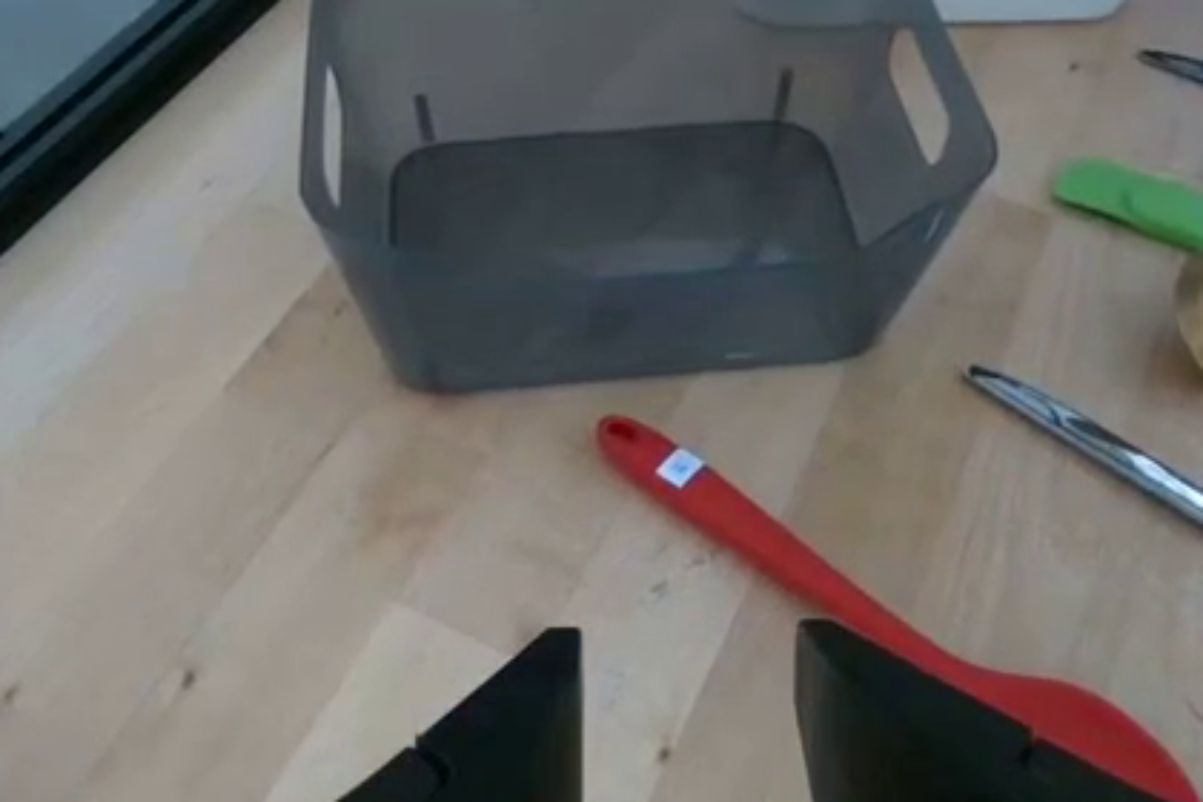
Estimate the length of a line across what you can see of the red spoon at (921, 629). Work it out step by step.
Real size: about 19.1 cm
Edges: (600, 437), (1195, 794)
Size in pixels = sqrt((1195 - 600)^2 + (794 - 437)^2) = 694 px
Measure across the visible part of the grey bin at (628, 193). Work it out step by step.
Real size: about 19.1 cm
Edges: (302, 180), (978, 180)
Size in pixels = 978 - 302 = 676 px
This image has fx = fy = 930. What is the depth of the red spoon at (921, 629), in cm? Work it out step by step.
Distance from the camera = focal length * real size / size in pixels = 930 * 19.1 / 694 = 25.6 cm
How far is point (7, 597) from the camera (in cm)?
27.8
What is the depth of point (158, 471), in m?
0.300
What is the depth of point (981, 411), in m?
0.312
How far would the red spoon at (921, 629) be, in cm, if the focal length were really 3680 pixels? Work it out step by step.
Distance from the camera = focal length * real size / size in pixels = 3680 * 19.1 / 694 = 101.3 cm
